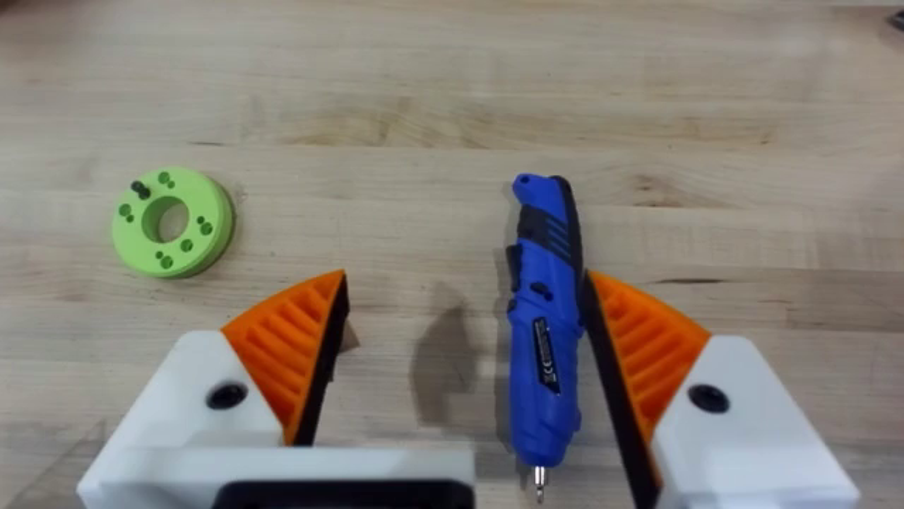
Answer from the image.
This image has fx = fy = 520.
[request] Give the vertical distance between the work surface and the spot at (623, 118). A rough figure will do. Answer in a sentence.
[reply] Its height is 0 inches.
